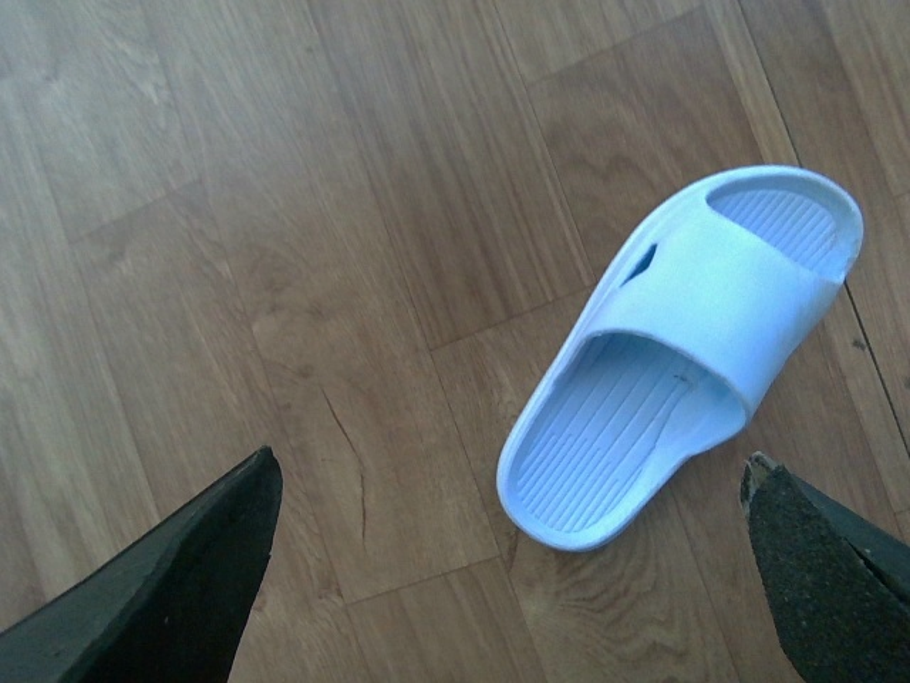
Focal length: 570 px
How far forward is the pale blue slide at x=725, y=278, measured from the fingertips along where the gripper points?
6.6 in.
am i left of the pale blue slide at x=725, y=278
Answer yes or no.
Yes.
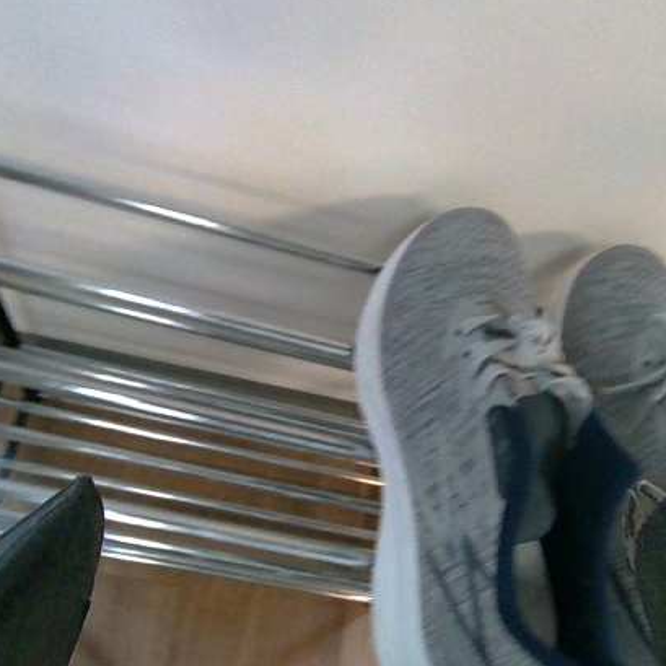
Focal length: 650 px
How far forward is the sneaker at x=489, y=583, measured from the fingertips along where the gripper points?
3.9 in.
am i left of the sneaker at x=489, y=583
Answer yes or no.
Yes.
